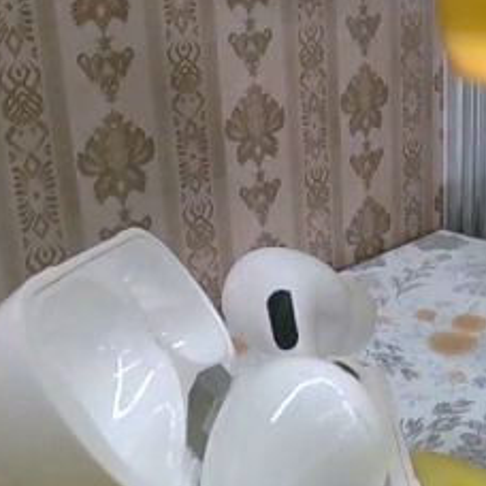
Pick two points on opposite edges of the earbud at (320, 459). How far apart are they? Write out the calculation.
Real size: about 1.5 cm
Edges: (203, 459), (391, 459)
Size in pixels = 391 - 203 = 188 px
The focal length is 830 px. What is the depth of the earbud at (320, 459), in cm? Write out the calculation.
Distance from the camera = focal length * real size / size in pixels = 830 * 1.5 / 188 = 6.6 cm
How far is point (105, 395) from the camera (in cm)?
6.2
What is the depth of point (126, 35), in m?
0.632
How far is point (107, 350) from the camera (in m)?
0.066
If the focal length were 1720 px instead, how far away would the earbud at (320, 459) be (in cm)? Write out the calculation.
Distance from the camera = focal length * real size / size in pixels = 1720 * 1.5 / 188 = 13.7 cm
